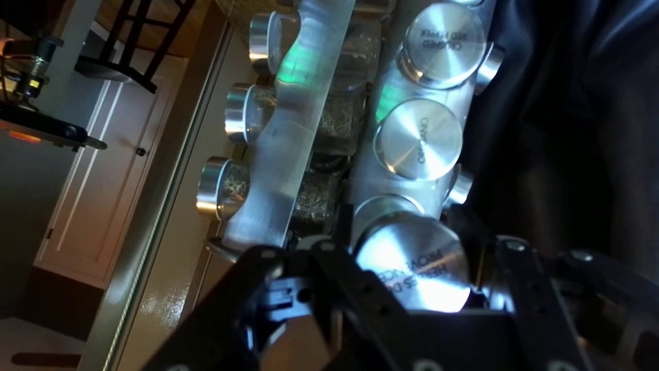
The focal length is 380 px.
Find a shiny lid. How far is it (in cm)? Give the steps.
Location: (417, 142)
Edges: (381, 124), (458, 155)
Size in pixels = sqrt((458 - 381)**2 + (155 - 124)**2) = 83 px
Physical size ~ 4.1 cm
Distance from the camera = focal length * physical size / size in pixels = 380 * 4.1 / 83 = 18.8 cm
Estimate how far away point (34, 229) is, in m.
3.20
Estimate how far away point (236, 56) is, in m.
0.85
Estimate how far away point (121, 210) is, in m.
3.40
